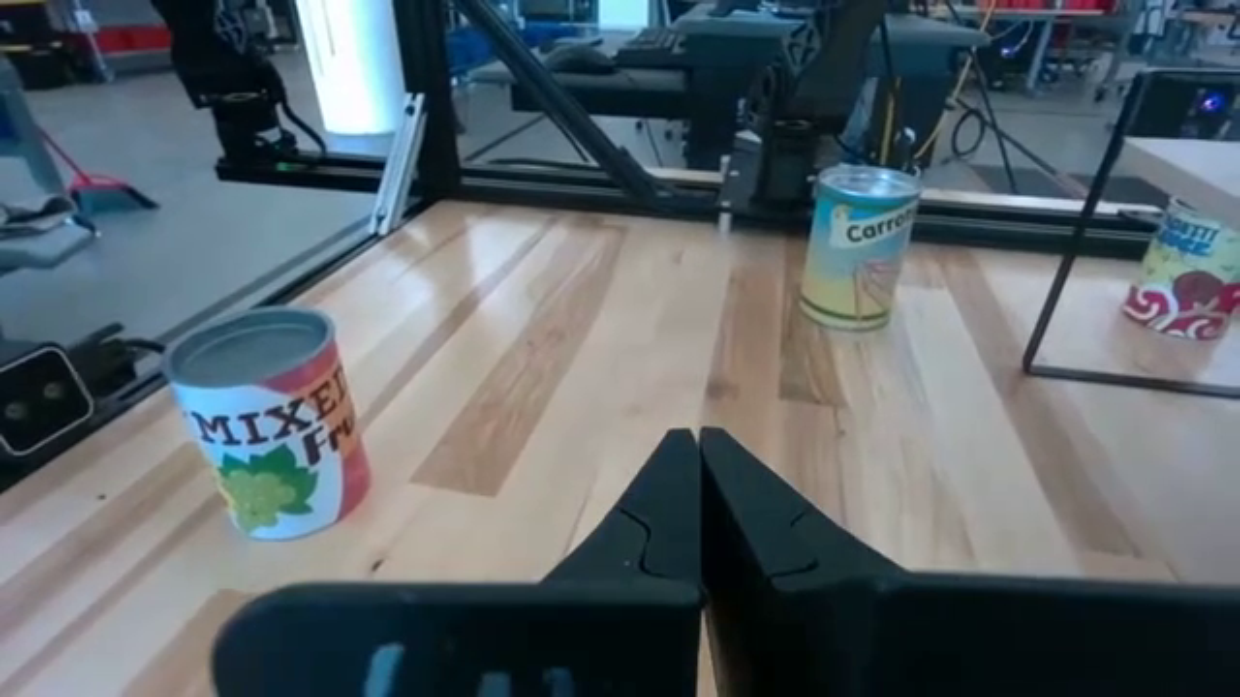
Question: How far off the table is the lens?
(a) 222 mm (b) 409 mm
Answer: a

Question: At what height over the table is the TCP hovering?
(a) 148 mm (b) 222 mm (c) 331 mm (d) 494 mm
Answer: a

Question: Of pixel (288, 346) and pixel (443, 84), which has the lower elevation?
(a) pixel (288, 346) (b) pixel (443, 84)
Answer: a

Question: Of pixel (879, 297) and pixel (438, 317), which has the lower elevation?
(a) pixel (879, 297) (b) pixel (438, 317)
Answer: b

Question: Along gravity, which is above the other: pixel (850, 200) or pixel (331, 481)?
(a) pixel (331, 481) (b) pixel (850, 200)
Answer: b

